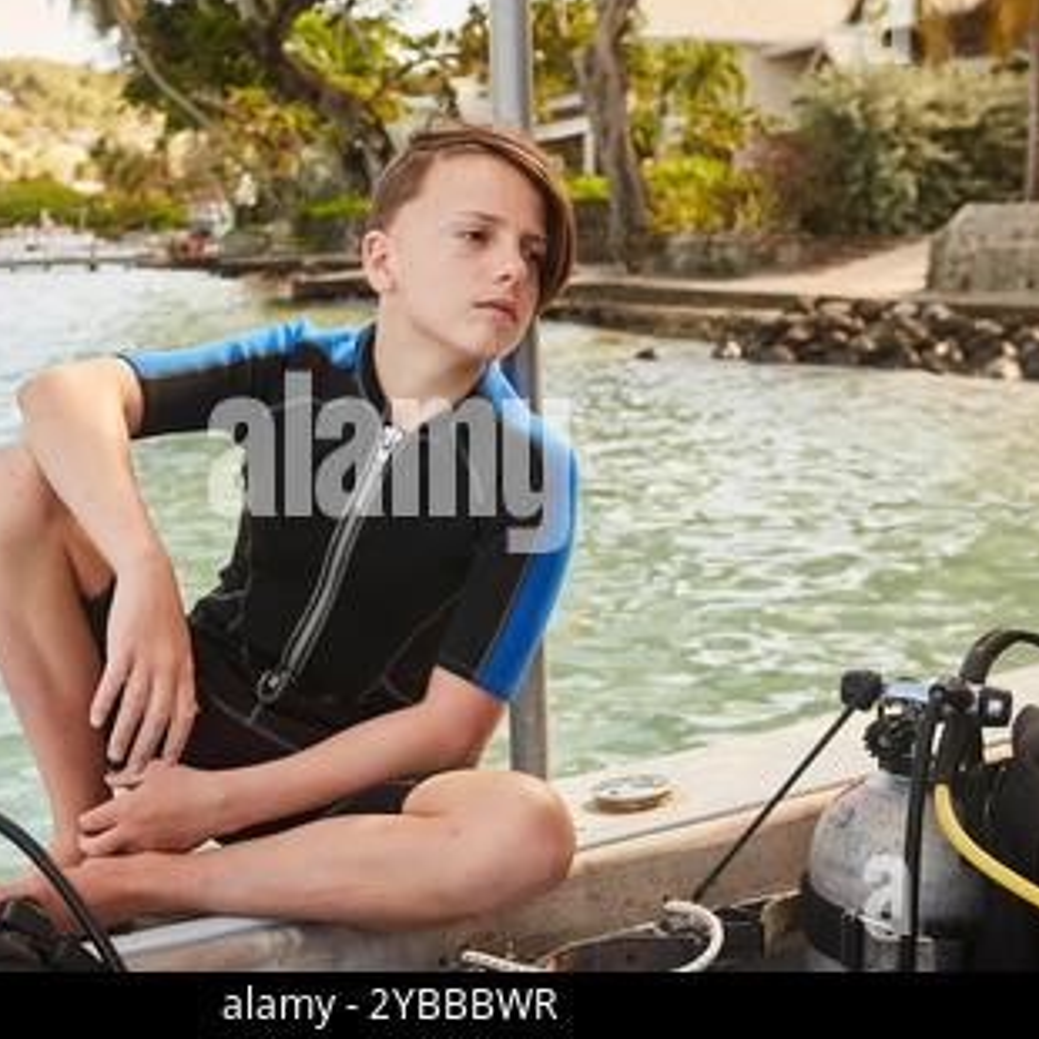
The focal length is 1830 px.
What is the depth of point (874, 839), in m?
1.586
